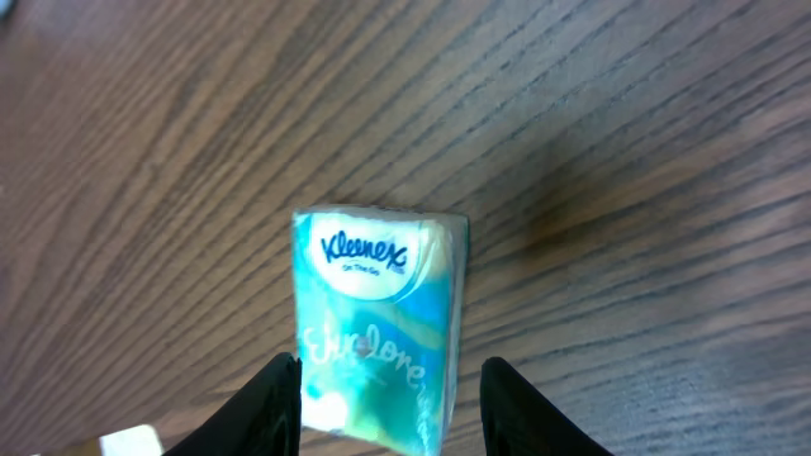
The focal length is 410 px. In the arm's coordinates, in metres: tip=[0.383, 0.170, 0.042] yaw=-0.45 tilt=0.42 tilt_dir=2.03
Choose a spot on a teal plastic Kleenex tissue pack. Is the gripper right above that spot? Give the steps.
Teal plastic Kleenex tissue pack: at (378, 257)
Spot straight below the gripper: (426, 338)
Error right in the picture ≈ -0.015 m
Error up in the picture ≈ 0.022 m
Picture right, in the arm's axes = (cos(yaw), sin(yaw)) = (cos(-0.45), sin(-0.45)) = (0.900, -0.435)
Picture up, in the arm's axes = (-sin(yaw), cos(yaw)) = (0.435, 0.900)
Move = error right · picture right + error up · picture up = -0.015 · (0.900, -0.435) + 0.022 · (0.435, 0.900) = (-0.004, 0.026) m
Goal = tip + move = (0.383, 0.170) + (-0.004, 0.026) = (0.379, 0.196) m
Distance to move = √((-0.004)² + 0.026²) = 0.026 m
Lined up (within 0.02 m)? 0.026 ≥ 0.02, so no
